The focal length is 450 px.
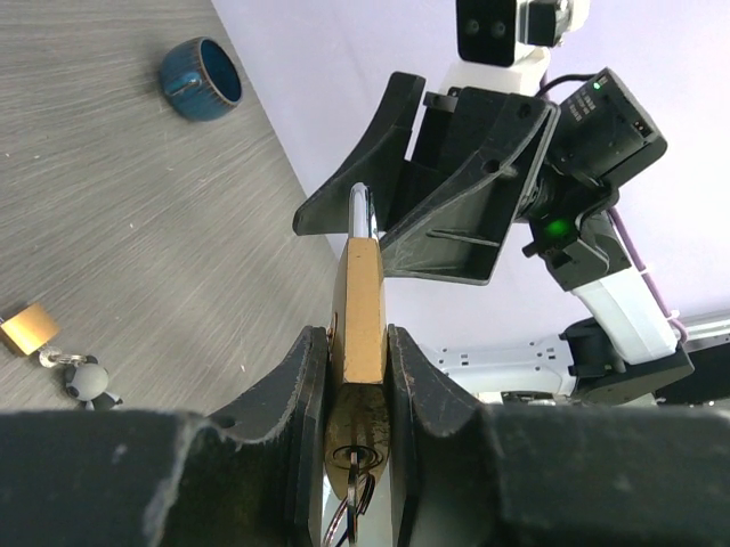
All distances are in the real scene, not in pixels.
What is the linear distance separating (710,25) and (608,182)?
49.3cm

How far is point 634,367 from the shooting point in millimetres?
480

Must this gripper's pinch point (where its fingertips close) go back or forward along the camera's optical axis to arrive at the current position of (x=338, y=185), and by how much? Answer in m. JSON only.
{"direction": "forward", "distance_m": 0.110}

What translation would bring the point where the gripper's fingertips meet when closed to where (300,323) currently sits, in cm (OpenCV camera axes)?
(-9.2, 5.0, 50.4)

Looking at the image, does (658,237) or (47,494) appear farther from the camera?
(658,237)

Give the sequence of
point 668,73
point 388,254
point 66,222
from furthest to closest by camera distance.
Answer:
point 668,73, point 66,222, point 388,254

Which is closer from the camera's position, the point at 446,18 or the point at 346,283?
the point at 346,283

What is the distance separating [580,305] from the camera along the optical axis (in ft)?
2.792

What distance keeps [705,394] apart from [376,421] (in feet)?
2.014

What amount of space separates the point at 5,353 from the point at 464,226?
1.008 feet

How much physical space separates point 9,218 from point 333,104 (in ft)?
1.695

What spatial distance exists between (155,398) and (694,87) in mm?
784

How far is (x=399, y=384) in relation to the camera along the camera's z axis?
0.298 ft

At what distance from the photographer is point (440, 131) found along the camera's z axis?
0.271 m

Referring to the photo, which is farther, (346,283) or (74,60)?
(74,60)

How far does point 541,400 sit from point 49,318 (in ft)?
1.709

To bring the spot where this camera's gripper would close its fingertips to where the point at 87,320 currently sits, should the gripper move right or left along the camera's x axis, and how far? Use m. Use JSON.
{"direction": "left", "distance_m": 0.218}

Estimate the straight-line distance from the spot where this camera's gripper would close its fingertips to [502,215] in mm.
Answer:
126

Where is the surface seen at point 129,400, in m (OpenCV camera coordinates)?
(-0.196, 0.103, 0.368)

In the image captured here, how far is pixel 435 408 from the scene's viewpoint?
3.04 inches

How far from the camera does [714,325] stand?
77.4cm

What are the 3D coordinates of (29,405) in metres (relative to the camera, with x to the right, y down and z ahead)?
(-0.227, 0.087, 0.298)

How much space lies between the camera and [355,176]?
0.865 feet

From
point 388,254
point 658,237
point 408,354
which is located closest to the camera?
point 408,354

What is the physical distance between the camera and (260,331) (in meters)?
0.560

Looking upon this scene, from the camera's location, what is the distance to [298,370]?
0.098 m

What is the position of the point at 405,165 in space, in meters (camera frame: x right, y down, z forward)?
(0.024, -0.069, 0.279)
